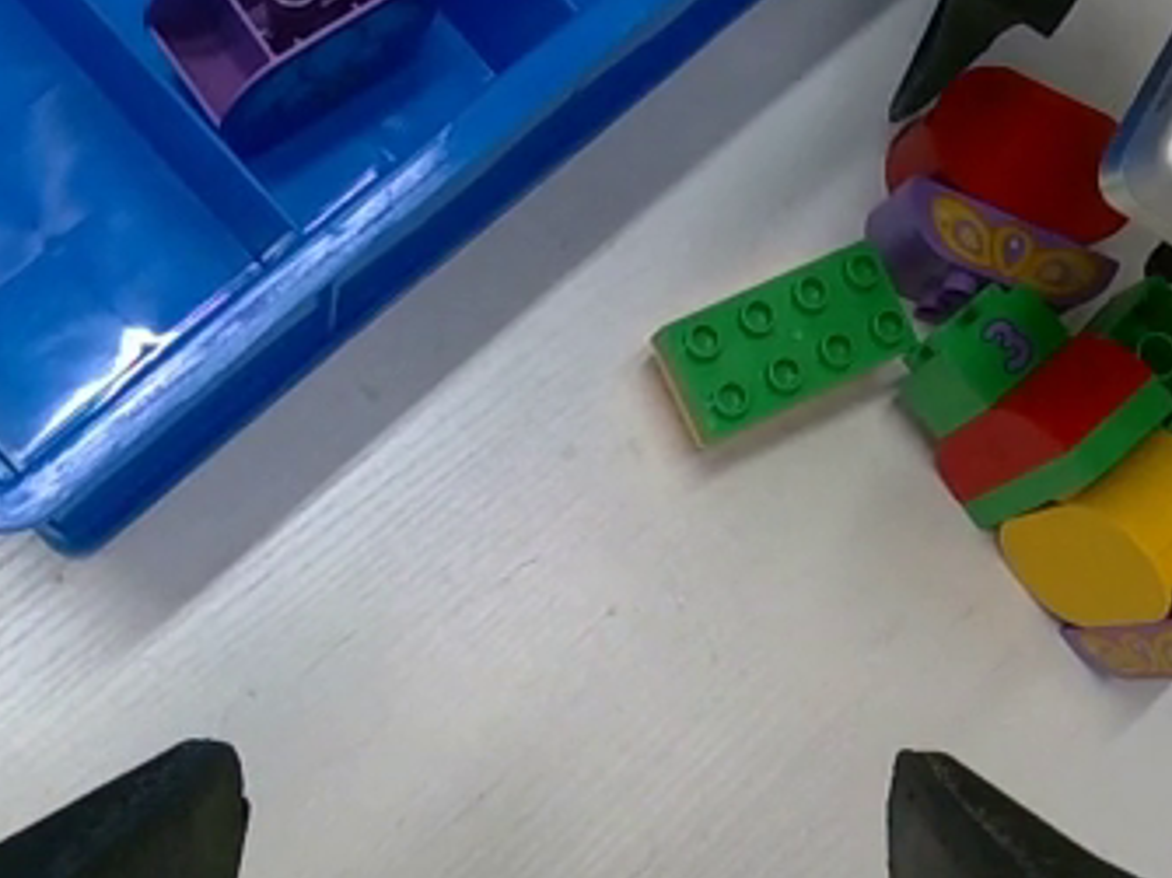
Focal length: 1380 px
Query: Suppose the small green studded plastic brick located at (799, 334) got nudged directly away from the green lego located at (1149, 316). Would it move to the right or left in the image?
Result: left
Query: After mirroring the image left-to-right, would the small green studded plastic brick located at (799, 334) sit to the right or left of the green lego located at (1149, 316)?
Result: right
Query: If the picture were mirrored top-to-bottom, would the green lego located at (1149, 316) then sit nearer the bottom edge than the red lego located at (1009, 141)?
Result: no
